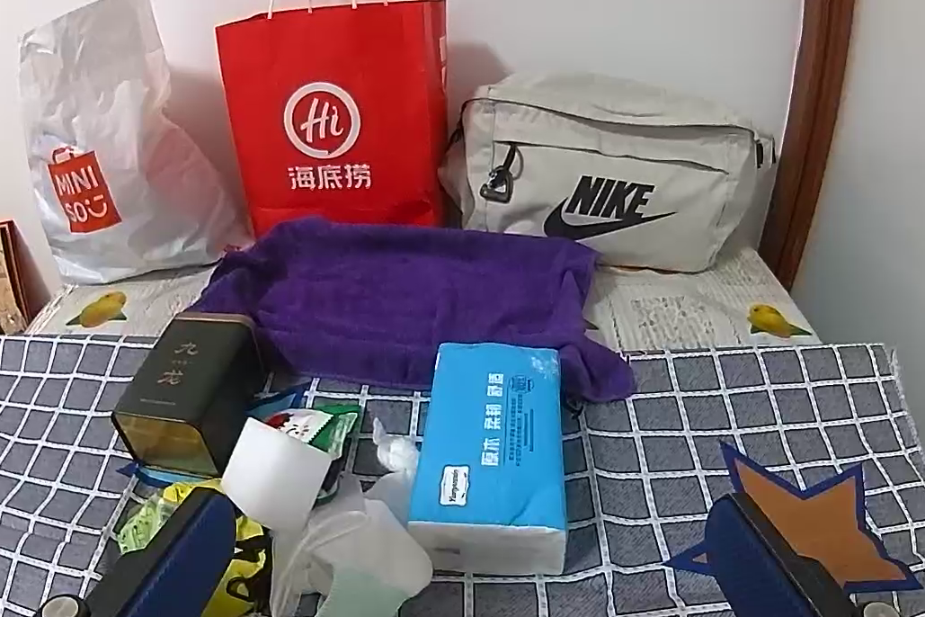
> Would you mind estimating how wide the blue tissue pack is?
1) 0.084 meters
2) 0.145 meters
1
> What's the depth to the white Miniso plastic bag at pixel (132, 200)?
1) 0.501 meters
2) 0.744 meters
1
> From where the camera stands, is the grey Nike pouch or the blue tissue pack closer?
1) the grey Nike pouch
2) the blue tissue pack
2
